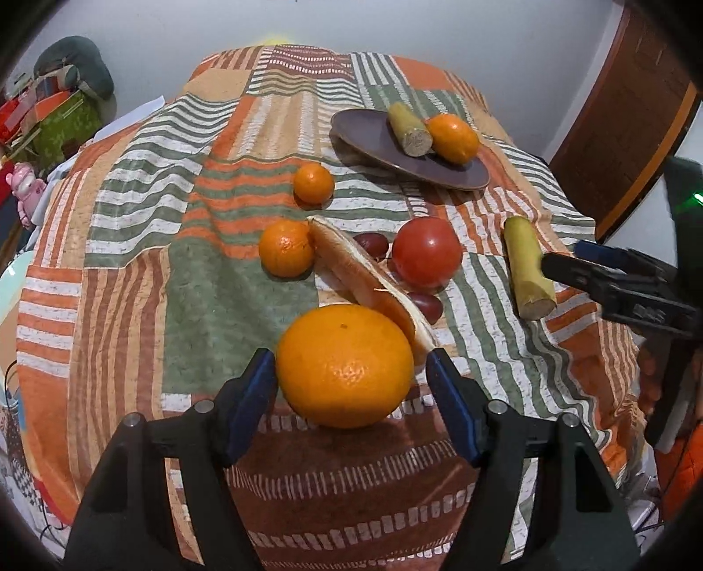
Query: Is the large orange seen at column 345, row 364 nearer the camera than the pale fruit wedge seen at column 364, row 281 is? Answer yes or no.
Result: yes
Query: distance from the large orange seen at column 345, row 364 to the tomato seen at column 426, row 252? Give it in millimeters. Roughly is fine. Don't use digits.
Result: ninety-four millimetres
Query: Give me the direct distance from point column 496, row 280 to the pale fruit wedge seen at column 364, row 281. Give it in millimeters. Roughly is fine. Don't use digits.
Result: one hundred twenty-seven millimetres
